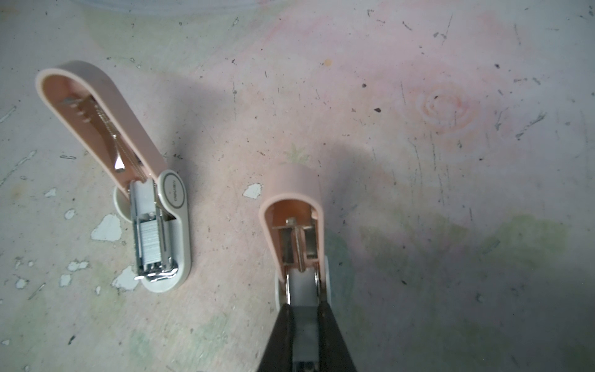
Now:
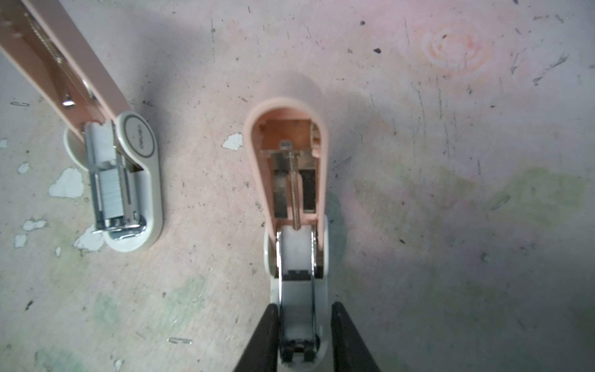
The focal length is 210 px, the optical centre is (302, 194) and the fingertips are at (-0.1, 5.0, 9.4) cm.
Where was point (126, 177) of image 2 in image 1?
[162, 227]
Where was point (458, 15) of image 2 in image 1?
[447, 78]
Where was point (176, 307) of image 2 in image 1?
[202, 343]
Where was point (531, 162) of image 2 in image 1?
[518, 210]
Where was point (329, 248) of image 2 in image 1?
[332, 287]
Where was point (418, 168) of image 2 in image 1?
[416, 215]
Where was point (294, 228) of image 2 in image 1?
[300, 271]
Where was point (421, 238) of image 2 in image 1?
[421, 280]
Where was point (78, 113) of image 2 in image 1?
[125, 174]
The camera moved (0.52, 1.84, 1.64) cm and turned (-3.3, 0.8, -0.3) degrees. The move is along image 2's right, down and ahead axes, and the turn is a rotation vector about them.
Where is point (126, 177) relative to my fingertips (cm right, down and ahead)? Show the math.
Same point in image 1: (162, 227)
Lens distortion: small, but non-square pixels can throw off triangulation
Depth by eye: about 10.5 cm
Right of the camera = (x - centre x) * depth / focal length = (126 - 302) * 10.5 / 210 = -8.8 cm
Down from the camera = (y - centre y) * depth / focal length = (177 - 194) * 10.5 / 210 = -0.8 cm
Offset = (right, down, depth) - fingertips = (-8.8, -0.8, 10.5) - (-0.1, 5.0, 9.4) = (-8.7, -5.8, 1.1) cm
If I closed now, would that point be between the fingertips? no
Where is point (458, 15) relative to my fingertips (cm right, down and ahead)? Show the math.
Same point in image 1: (447, 78)
Lens distortion: small
With the camera's turn undone = (447, 78) rotated by (3.3, -0.8, 0.3) degrees = (448, 64)
Shift in y = 64 - 15 = 49 px
Pixels from centre = 64 - 194 = -130 px
Depth = (focal length * move down - pixels from centre * move ahead) / shift = (210 * 1.84 - (-130) * 1.64) / 49 = (386.4 - (-213.2)) / 49 = 599.6 / 49 = 12.2 cm
Right of the camera: about 9.1 cm
Down from the camera: about -9.8 cm
Offset = (right, down, depth) - fingertips = (9.1, -9.8, 12.2) - (-0.1, 5.0, 9.4) = (9.2, -14.8, 2.8) cm
If I closed now, would that point be between the fingertips? no
